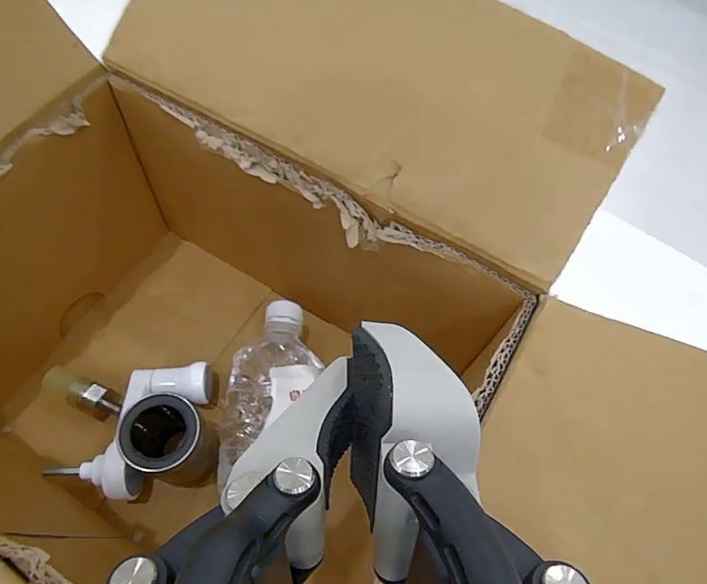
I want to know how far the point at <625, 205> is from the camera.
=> 1329 millimeters
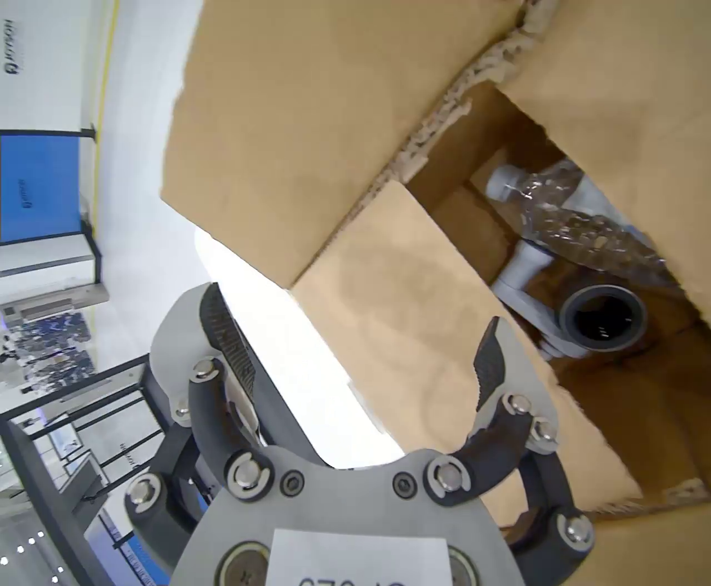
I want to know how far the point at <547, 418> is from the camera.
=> 80 millimeters
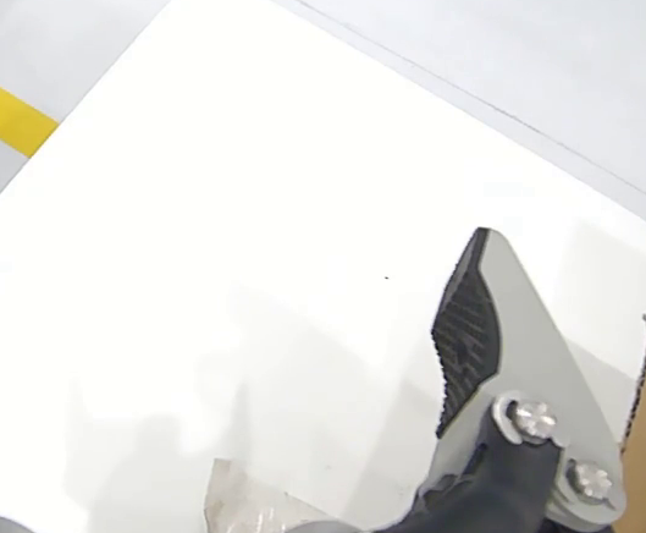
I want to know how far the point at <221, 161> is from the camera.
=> 477 millimeters
